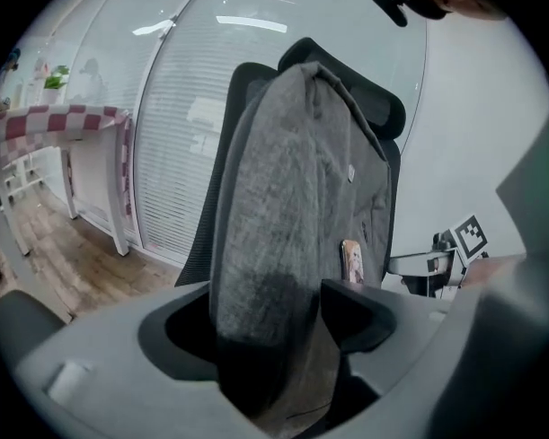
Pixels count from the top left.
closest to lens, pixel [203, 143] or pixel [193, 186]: pixel [203, 143]
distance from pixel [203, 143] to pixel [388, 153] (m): 0.600
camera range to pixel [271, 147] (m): 0.083
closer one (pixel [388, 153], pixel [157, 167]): pixel [388, 153]
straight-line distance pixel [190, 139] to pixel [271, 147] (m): 0.503
